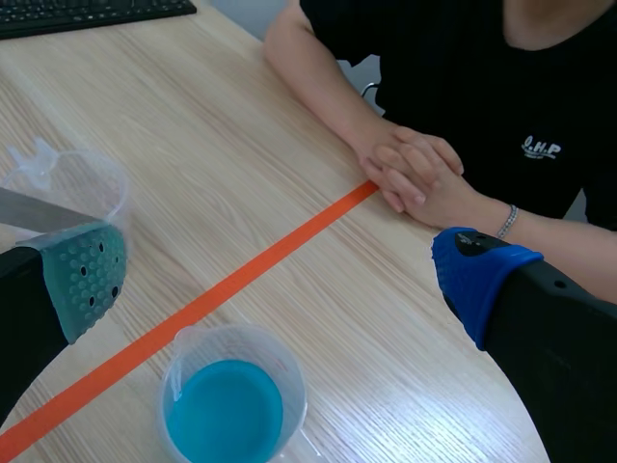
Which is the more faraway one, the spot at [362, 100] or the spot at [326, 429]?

The spot at [362, 100].

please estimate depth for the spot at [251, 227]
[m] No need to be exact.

0.43 meters.

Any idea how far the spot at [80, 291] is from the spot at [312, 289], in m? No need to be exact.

0.32 meters.

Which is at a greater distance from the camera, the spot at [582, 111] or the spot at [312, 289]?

The spot at [582, 111].

